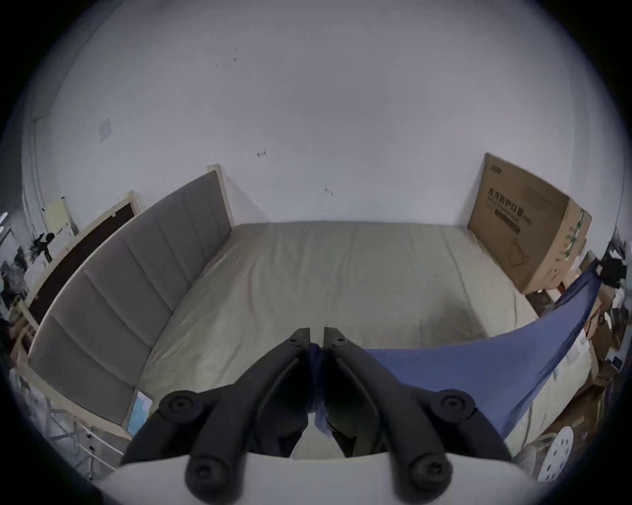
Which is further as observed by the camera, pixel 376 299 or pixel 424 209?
pixel 424 209

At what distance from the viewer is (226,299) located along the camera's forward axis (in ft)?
1.98

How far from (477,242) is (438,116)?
2.327 feet

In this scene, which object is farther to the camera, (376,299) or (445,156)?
(445,156)

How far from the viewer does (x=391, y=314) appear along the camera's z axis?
0.53 metres

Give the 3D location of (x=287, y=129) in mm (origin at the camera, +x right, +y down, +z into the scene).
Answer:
(-136, -589, 754)

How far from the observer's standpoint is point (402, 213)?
38.25 inches

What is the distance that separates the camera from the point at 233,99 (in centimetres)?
64.9

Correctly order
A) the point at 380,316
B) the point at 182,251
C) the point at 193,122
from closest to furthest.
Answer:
the point at 380,316
the point at 182,251
the point at 193,122

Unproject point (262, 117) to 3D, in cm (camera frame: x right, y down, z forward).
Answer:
(-25.6, -65.0, 71.6)

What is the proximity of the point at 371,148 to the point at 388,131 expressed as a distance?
0.399 ft

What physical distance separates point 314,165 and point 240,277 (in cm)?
62.4

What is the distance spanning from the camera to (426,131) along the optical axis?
68.5cm

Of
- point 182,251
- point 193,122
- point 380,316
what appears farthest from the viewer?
point 193,122

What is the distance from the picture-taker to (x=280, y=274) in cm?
69.9

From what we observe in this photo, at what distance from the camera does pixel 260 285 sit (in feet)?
2.15

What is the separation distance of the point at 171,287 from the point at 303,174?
78.6 centimetres

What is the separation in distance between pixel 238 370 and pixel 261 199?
0.85 metres

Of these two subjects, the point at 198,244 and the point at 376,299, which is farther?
the point at 198,244

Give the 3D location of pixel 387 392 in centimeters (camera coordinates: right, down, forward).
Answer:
(2.6, 5.0, 5.2)

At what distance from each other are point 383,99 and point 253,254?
93.7 cm

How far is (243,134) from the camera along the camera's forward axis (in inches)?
30.28

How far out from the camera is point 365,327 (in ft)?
1.65
